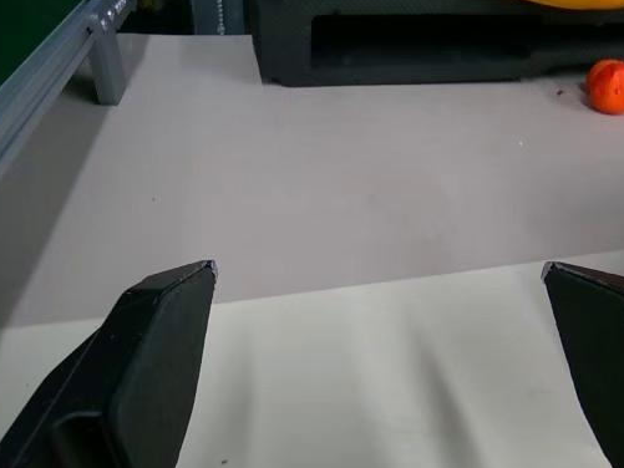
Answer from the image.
- What's the spatial distance between the spot at (386, 329) and the spot at (355, 274)?
Options: 2.6 cm | 3.8 cm
- 3.8 cm
- depth of the spot at (561, 283)
Options: 9.7 cm | 5.5 cm
- 9.7 cm
- In this picture, how far from the camera is the spot at (85, 135)?
Options: 35.0 cm | 20.1 cm
- 35.0 cm
- camera to the spot at (355, 274) distance pls
Options: 45.0 cm | 24.2 cm | 83.5 cm | 155.1 cm
- 24.2 cm
- Between the spot at (101, 140) and the spot at (386, 329), which is nearer the lens?
Options: the spot at (101, 140) | the spot at (386, 329)
- the spot at (386, 329)
- how far apart the spot at (622, 1) and the spot at (85, 135)
Options: 12.6 cm | 23.3 cm | 43.1 cm
- 43.1 cm
- What's the z-distance of the spot at (622, 1) from the camera?
Options: 64.1 cm | 104.7 cm | 39.3 cm | 170.9 cm
- 39.3 cm
- Let me check the distance from the spot at (101, 140) to the spot at (561, 283).
Options: 20.2 cm | 32.3 cm
- 32.3 cm
